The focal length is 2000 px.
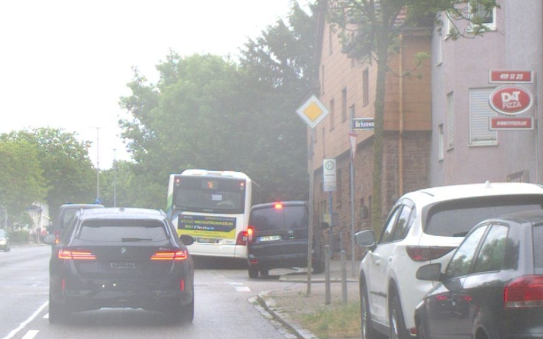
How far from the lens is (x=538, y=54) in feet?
154

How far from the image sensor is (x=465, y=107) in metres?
50.4

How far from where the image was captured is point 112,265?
24906mm

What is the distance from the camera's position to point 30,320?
2470cm

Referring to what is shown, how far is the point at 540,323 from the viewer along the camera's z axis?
12505 millimetres

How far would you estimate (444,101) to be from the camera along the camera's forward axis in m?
59.7

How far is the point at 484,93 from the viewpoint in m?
48.9

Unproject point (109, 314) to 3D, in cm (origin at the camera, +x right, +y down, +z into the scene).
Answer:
(-211, 187, 2604)

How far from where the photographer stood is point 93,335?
902 inches

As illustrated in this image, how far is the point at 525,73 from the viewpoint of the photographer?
45.0 metres
